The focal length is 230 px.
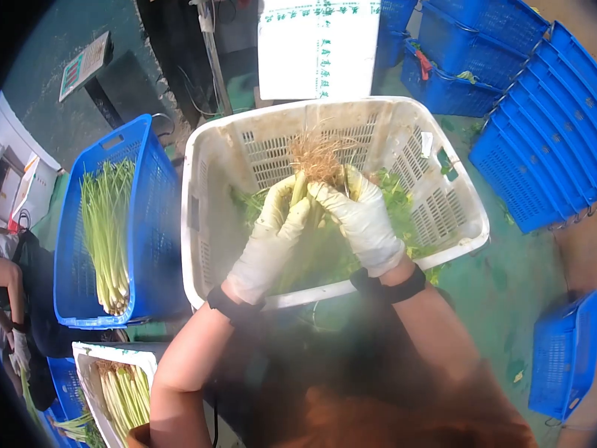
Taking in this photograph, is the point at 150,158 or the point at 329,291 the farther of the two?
the point at 150,158

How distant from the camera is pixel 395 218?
77.1cm

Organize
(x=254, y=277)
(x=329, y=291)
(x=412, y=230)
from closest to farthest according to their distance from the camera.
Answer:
(x=254, y=277)
(x=329, y=291)
(x=412, y=230)

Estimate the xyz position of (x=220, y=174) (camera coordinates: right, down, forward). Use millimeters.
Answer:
(-248, -155, 680)

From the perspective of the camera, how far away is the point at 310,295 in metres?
0.38

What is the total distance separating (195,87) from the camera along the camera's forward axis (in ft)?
2.79

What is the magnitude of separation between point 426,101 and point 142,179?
51.46 inches

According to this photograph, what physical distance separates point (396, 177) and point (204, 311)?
29.68 inches

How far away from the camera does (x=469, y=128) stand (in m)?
1.02

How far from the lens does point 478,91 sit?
804 mm

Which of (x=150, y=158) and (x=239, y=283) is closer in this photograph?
(x=239, y=283)

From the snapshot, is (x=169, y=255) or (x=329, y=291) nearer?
(x=329, y=291)

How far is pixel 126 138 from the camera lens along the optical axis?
1.951ft

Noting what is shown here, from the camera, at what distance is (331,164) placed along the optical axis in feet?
0.71

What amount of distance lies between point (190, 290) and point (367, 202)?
0.35 metres

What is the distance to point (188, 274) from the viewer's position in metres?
0.40

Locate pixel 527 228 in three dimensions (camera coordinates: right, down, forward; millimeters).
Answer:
(1134, 22, 711)

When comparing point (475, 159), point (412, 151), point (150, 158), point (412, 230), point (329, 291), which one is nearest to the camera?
point (329, 291)

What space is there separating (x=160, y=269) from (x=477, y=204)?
867 mm

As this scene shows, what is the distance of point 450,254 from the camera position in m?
0.39

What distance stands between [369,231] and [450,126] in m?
1.25

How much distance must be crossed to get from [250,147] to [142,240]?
400 millimetres

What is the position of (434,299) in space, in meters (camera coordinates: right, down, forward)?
(0.163, 0.093, 0.233)
